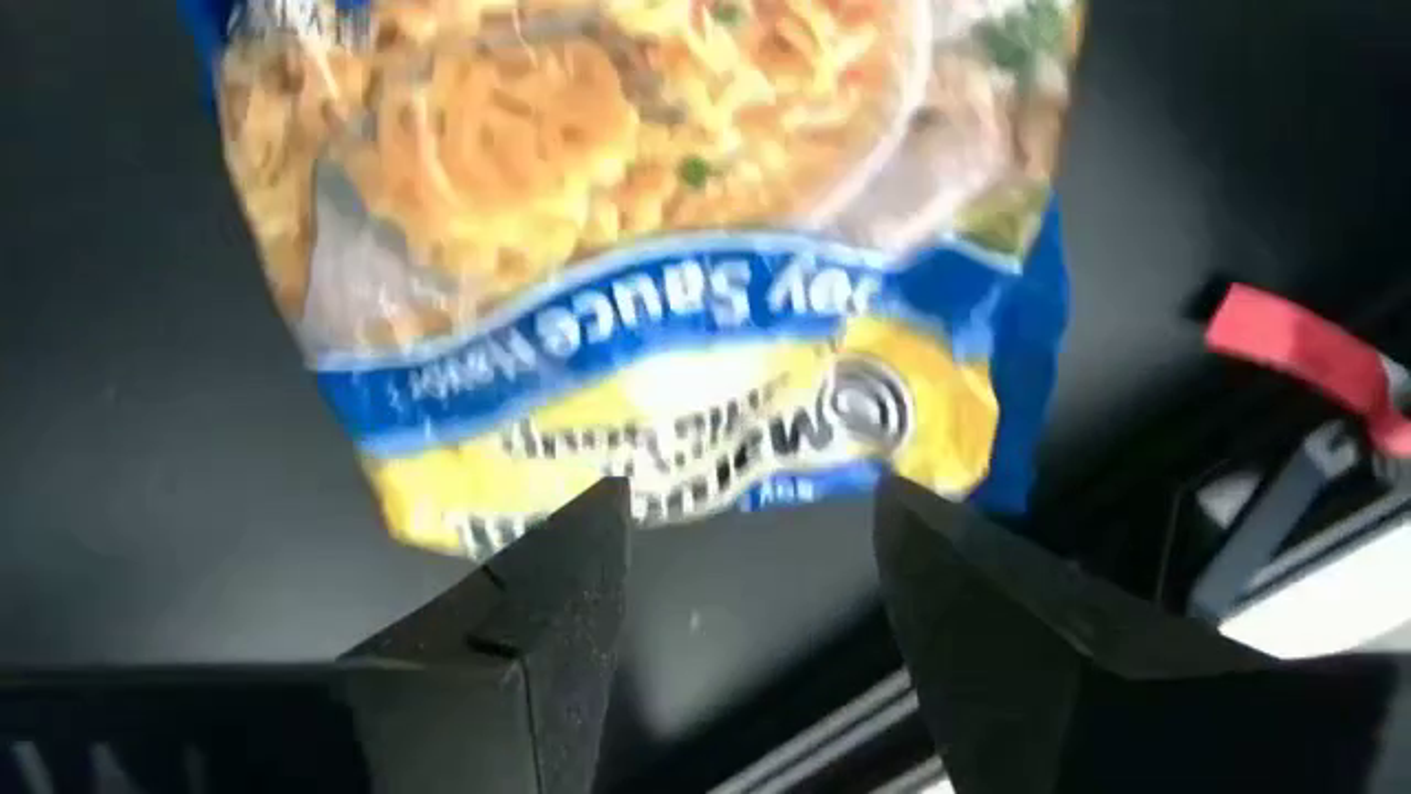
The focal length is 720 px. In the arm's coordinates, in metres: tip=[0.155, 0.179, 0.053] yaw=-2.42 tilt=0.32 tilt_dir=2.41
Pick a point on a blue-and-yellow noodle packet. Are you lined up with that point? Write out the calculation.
Blue-and-yellow noodle packet: at (660, 263)
Where the gripper would land: (753, 395)
Gap right in the image ≈ -0.016 m
Gap up in the image ≈ 0.029 m
Image right, in the arm's axes = (cos(yaw), sin(yaw)) = (cos(-2.42), sin(-2.42)) = (-0.751, -0.661)
Image up, in the arm's axes = (-sin(yaw), cos(yaw)) = (0.661, -0.751)
Move = gap right * image right + gap up * image up = -0.016 * (-0.751, -0.661) + 0.029 * (0.661, -0.751) = (0.031, -0.011) m
New position = tip + move = (0.155, 0.179) + (0.031, -0.011) = (0.186, 0.168) m
Length of the move = sqrt(0.031^2 + (-0.011)^2) = 0.033 m
Lined up (within 0.02 m)? 0.033 >= 0.02, so no
